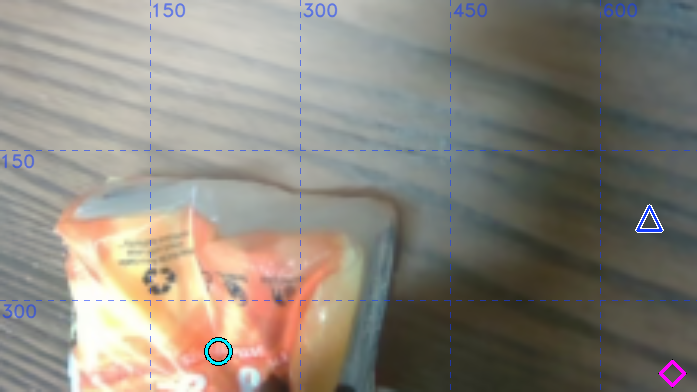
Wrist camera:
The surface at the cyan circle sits 9.4 cm from the camera.
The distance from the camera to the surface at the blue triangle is 8.8 cm.
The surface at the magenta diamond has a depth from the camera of 9.2 cm.
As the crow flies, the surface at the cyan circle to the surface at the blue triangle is 7.0 cm.
